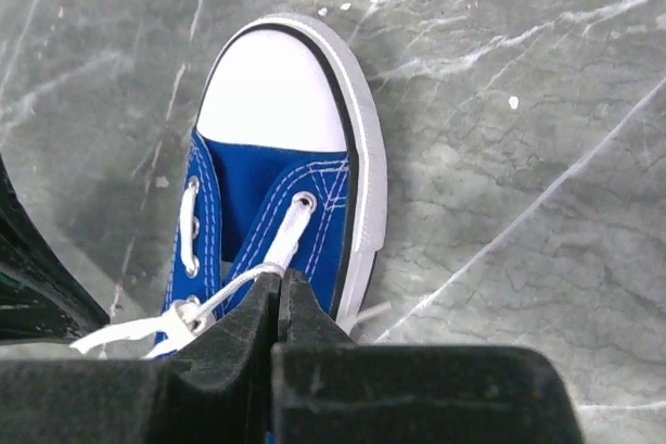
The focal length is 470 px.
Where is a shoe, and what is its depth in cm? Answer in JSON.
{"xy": [283, 201], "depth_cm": 18.0}
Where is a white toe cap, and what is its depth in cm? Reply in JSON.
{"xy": [267, 101], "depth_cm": 18.1}
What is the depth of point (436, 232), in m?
0.199
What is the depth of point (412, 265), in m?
0.203
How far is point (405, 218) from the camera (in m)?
0.204
